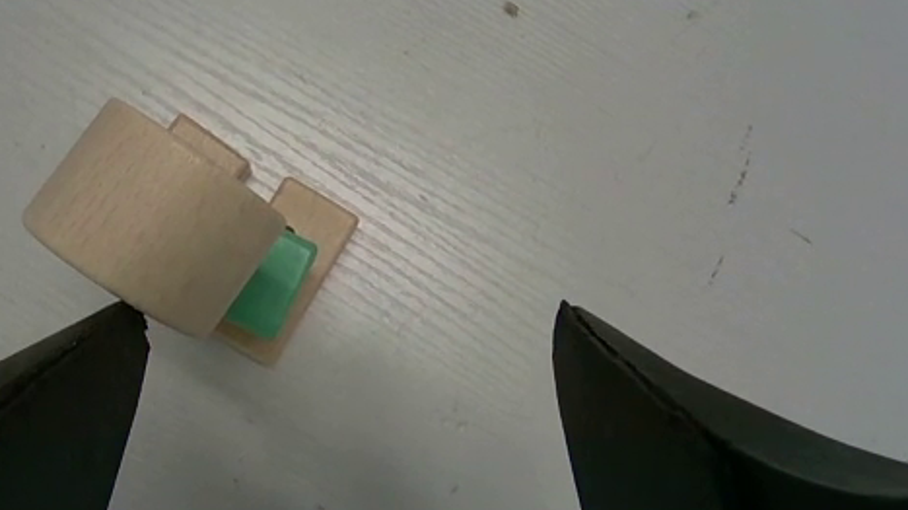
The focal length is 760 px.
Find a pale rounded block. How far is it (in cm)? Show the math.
Location: (135, 209)
Endpoints: (64, 158), (242, 285)
Apparent span = sqrt((242 - 64)**2 + (285 - 158)**2) = 219 px
Actual span ~ 4.0 cm
Depth = focal length * actual span / apparent span = 760 * 4.0 / 219 = 13.9 cm
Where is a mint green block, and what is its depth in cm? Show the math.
Location: (259, 310)
Endpoints: (249, 330), (296, 236)
Apparent span = sqrt((296 - 249)**2 + (330 - 236)**2) = 105 px
Actual span ~ 3.0 cm
Depth = focal length * actual span / apparent span = 760 * 3.0 / 105 = 21.7 cm
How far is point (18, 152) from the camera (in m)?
0.269
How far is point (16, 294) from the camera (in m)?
0.264
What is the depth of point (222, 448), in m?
0.267
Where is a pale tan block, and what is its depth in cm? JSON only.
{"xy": [325, 222], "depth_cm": 26.3}
